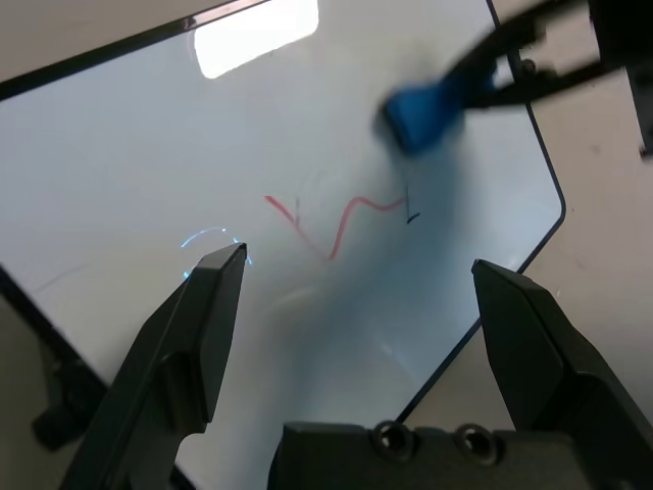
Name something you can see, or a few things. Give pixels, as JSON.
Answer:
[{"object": "red scribble", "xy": [343, 226]}]

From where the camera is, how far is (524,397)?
9.1 cm

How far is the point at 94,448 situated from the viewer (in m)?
0.059

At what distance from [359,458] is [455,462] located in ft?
0.045

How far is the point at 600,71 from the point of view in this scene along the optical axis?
17.1cm

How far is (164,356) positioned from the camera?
7.5cm

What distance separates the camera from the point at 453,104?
0.746 feet

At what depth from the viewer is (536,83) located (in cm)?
19.3

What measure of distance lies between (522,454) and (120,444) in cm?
5.9

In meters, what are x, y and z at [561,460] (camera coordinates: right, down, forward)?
(0.034, 0.031, 0.058)

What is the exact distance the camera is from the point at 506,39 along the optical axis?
0.198 m

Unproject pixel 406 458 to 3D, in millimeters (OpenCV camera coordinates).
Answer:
(11, 30, 57)

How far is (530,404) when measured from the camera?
0.089m
